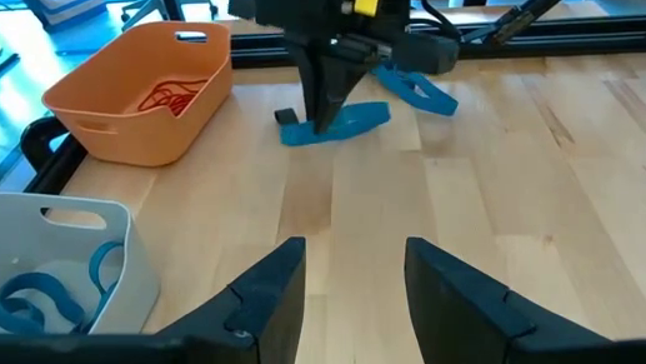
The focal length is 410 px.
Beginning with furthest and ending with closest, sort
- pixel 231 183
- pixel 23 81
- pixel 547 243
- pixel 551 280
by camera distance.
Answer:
pixel 23 81 → pixel 231 183 → pixel 547 243 → pixel 551 280

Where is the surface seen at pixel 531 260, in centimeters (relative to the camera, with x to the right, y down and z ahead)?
(16.4, 6.2, 31.7)

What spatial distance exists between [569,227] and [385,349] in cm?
19.0

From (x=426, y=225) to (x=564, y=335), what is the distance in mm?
297

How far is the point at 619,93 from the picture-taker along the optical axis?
0.464m

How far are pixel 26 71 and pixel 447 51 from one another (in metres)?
3.071

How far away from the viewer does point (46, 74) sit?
2.495 meters

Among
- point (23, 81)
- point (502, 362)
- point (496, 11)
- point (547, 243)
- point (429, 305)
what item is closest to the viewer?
point (502, 362)

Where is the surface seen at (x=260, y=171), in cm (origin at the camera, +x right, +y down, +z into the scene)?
(-6.4, -1.0, 41.6)

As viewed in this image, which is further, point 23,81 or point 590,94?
point 23,81

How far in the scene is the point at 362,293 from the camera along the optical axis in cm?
30.9

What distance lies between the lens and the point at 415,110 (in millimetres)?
468

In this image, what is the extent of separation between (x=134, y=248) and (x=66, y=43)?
125.49 inches

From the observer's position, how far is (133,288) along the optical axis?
11.07 inches

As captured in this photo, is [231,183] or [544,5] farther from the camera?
[544,5]

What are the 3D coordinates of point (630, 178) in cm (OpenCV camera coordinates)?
(28.4, -0.3, 37.1)

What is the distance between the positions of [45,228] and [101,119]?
0.383 feet

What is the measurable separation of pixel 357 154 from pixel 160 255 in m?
0.213

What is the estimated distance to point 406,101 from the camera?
480mm

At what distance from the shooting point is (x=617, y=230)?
0.330m

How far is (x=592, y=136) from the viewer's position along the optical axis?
0.414m

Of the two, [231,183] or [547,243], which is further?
[231,183]

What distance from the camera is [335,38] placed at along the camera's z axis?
0.927 ft
